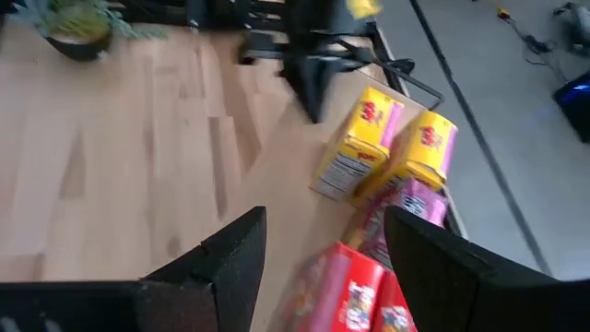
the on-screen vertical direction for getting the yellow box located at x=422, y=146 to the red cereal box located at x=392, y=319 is down
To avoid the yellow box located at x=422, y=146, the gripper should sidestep left.
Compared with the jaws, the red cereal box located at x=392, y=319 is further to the right in the image.
